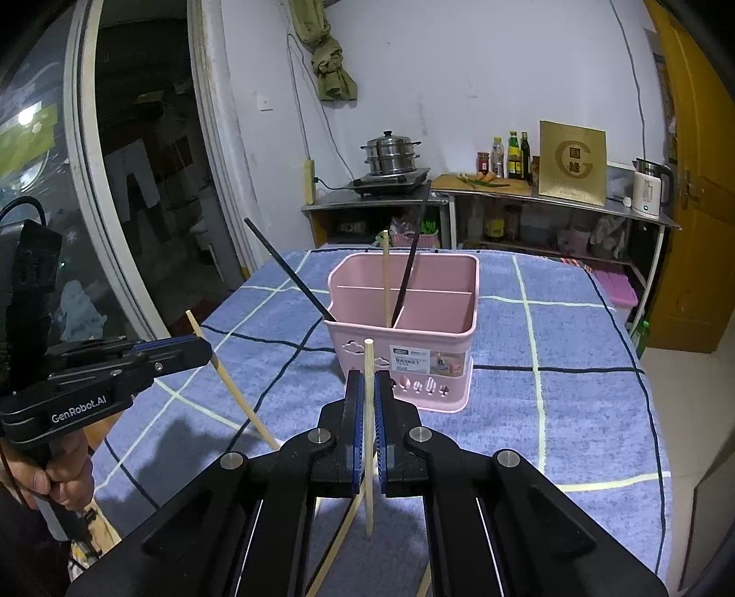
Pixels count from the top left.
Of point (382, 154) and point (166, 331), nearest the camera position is point (166, 331).
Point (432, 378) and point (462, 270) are 11.7 cm apart.
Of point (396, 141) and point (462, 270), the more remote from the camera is point (396, 141).
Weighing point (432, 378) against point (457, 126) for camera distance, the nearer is point (432, 378).
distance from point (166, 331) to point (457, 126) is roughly 170.9 cm
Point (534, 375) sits 29.2 cm from the camera.
